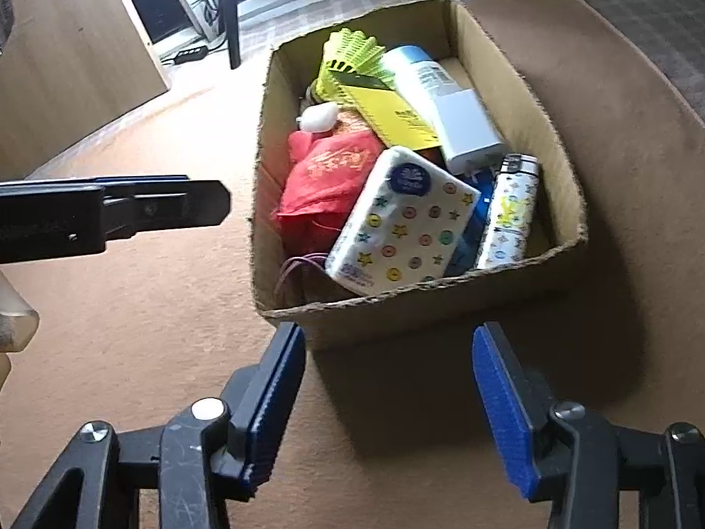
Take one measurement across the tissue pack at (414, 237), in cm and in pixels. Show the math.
Physical size ≈ 5.5 cm
Opposite edges: (353, 207), (451, 256)
Apparent size = √((451 − 353)² + (256 − 207)²) = 110 px
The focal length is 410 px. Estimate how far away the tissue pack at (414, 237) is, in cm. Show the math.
Depth = focal length × physical size ÷ apparent size = 410 × 5.5 ÷ 110 = 20.5 cm
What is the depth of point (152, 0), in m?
0.484
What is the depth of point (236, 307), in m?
0.258
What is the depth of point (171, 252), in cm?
30.1
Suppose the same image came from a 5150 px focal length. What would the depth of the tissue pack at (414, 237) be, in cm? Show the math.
Depth = focal length × physical size ÷ apparent size = 5150 × 5.5 ÷ 110 = 257.5 cm
